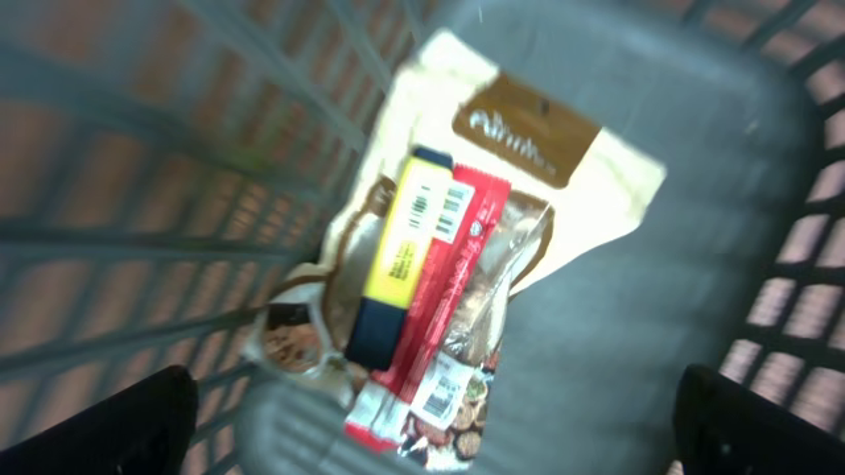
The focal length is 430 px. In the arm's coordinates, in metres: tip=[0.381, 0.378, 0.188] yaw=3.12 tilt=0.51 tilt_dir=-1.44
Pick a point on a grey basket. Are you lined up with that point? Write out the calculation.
Grey basket: at (189, 106)
Where the gripper would land: (442, 316)
Gap right in the image ~ -0.073 m
Gap up in the image ~ 0.074 m
Image right, in the arm's axes = (cos(yaw), sin(yaw)) = (cos(3.12), sin(3.12)) = (-1.000, 0.022)
Image up, in the arm's axes = (-sin(yaw), cos(yaw)) = (-0.022, -1.000)
Move = gap right * image right + gap up * image up = -0.073 * (-1.000, 0.022) + 0.074 * (-0.022, -1.000) = (0.071, -0.076) m
Goal = tip + move = (0.381, 0.378) + (0.071, -0.076) = (0.452, 0.302) m
Length of the move = sqrt(0.071**2 + (-0.076)**2) = 0.104 m
Lined up (within 0.02 m)? 0.104 >= 0.02, so no
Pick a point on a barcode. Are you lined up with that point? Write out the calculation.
Barcode: at (441, 400)
Where the gripper would land: (442, 316)
Gap right in the image ~ -0.001 m
Gap up in the image ~ -0.044 m
Image right, in the arm's axes = (cos(yaw), sin(yaw)) = (cos(3.12), sin(3.12)) = (-1.000, 0.022)
Image up, in the arm's axes = (-sin(yaw), cos(yaw)) = (-0.022, -1.000)
Move = gap right * image right + gap up * image up = -0.001 * (-1.000, 0.022) + (-0.044) * (-0.022, -1.000) = (0.002, 0.044) m
Goal = tip + move = (0.381, 0.378) + (0.002, 0.044) = (0.383, 0.422) m
Length of the move = sqrt(0.002**2 + 0.044**2) = 0.044 m
Lined up (within 0.02 m)? 0.044 >= 0.02, so no
